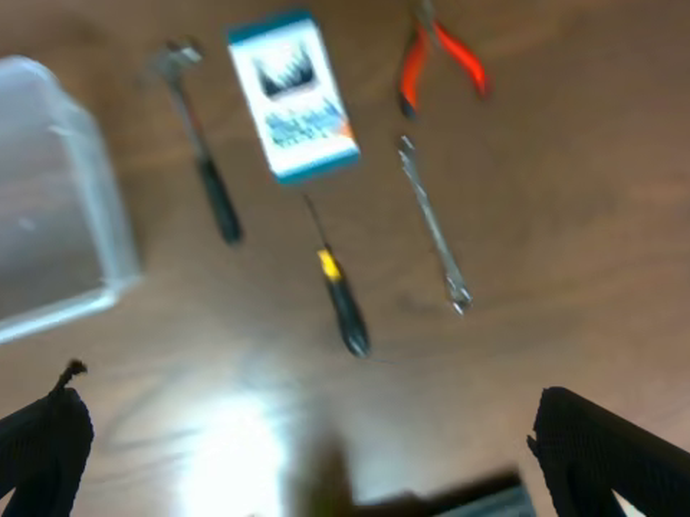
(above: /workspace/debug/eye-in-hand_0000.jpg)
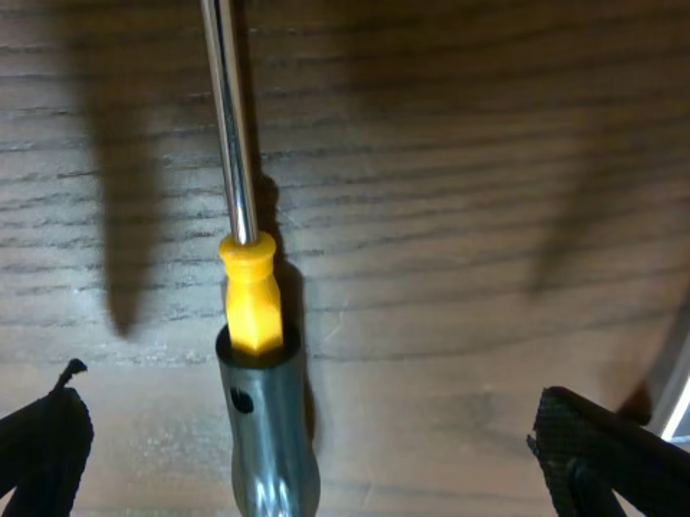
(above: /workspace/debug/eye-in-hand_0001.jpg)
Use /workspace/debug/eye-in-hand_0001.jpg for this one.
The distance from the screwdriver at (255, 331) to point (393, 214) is 4 cm.
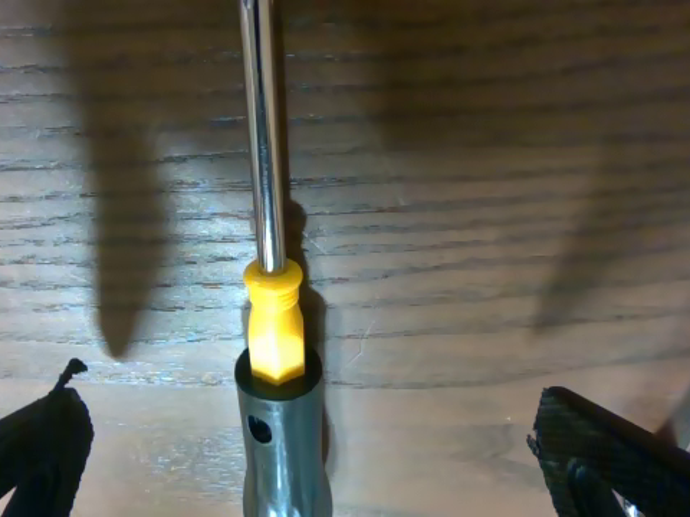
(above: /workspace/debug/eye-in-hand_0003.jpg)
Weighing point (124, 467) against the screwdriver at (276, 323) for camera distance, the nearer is the screwdriver at (276, 323).
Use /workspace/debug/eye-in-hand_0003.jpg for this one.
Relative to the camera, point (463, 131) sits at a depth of 8 cm.
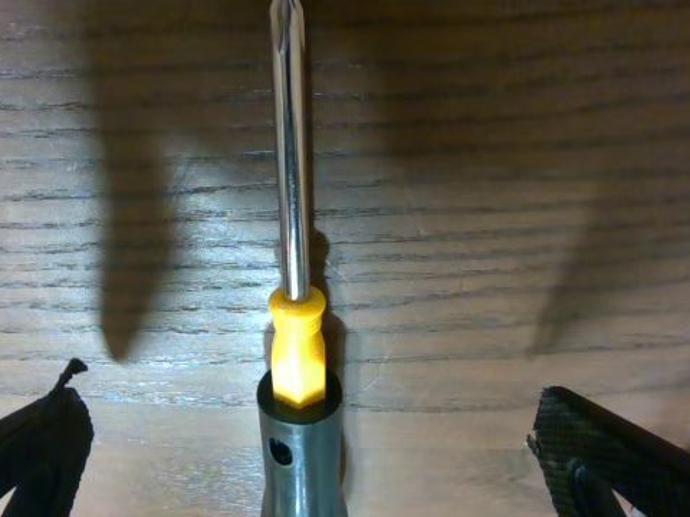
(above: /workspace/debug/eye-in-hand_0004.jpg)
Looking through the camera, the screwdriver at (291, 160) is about 8 cm away.
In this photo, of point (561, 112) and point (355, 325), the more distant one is point (355, 325).
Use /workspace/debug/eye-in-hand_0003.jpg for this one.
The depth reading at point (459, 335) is 11 cm.
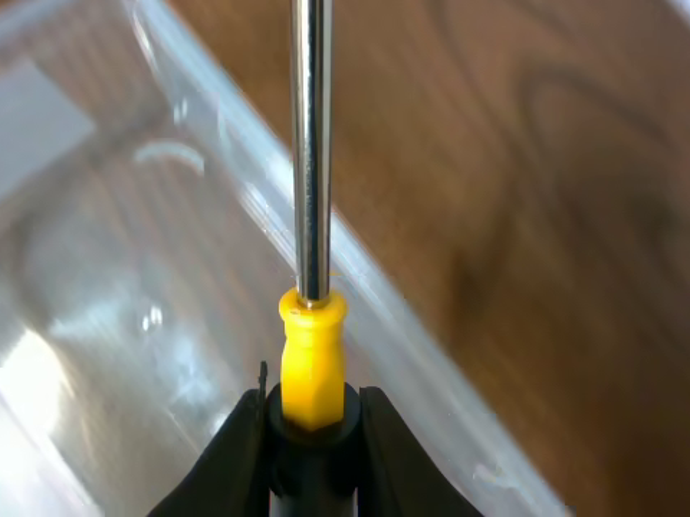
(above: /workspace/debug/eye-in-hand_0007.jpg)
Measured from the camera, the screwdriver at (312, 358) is 8 cm away.
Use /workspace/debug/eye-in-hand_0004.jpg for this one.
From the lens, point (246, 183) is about 8 cm away.
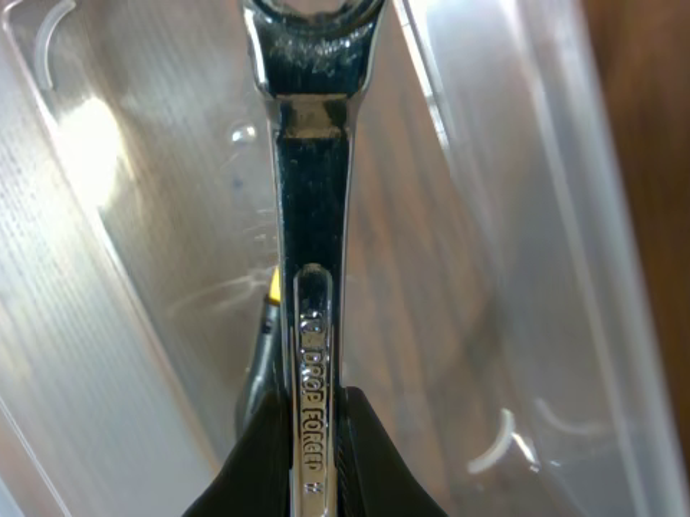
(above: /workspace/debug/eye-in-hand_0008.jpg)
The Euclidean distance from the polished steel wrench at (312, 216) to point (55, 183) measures 19 cm.
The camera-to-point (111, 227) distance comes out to 21 cm.
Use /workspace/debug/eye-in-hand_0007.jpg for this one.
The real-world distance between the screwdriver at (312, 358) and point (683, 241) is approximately 29 cm.
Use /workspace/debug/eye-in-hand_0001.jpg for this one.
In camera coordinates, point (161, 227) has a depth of 9 cm.
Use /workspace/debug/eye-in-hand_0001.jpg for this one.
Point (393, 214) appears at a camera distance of 10 cm.
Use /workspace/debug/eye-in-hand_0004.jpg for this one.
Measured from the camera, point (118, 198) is 8 cm away.
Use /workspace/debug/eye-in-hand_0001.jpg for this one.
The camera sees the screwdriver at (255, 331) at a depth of 9 cm.
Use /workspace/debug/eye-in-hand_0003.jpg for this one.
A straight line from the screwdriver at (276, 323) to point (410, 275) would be 3 cm long.
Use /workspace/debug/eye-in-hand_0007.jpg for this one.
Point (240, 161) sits 25 cm from the camera.
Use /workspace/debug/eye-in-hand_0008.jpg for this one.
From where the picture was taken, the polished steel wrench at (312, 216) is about 7 cm away.
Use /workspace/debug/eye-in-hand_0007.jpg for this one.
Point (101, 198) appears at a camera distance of 24 cm.
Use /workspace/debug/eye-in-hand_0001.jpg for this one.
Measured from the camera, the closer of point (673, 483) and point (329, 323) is point (673, 483).
